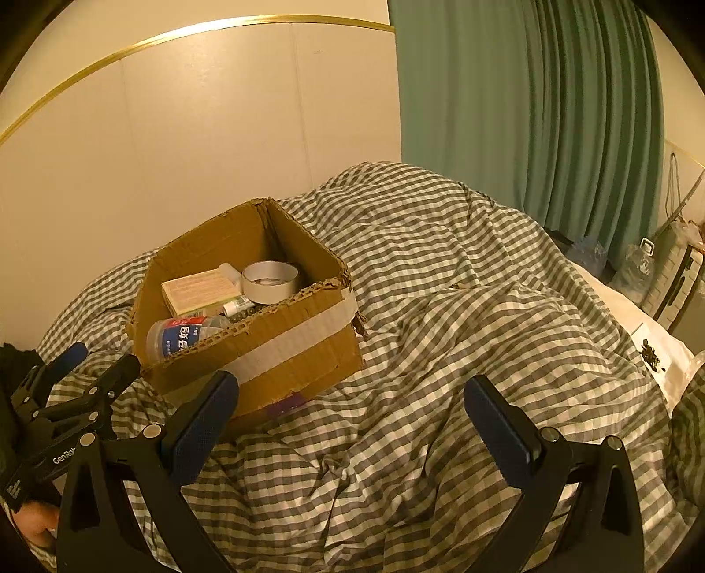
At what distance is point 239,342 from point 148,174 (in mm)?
425

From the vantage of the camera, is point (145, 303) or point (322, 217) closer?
point (145, 303)

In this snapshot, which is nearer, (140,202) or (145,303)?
(145,303)

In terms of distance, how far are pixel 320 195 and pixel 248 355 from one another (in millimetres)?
354

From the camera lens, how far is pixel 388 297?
14.44 inches

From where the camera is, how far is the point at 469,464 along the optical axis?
17.0 cm

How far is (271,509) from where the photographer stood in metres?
0.200

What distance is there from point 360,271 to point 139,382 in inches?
14.59

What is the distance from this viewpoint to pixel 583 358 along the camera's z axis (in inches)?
7.07

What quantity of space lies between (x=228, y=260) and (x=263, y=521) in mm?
367

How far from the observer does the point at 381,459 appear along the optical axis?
8.92 inches

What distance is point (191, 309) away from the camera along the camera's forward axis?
0.964 ft

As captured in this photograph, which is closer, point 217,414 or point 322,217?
point 217,414

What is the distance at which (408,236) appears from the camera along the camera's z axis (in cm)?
41.7

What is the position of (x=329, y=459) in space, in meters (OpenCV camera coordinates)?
(-0.023, 0.162, 0.237)

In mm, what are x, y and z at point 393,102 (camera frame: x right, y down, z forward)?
(97, -458, 519)

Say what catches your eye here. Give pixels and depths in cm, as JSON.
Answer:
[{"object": "grey-and-white checked duvet", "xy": [441, 309], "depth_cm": 31.5}]

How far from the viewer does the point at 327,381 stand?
0.282 metres
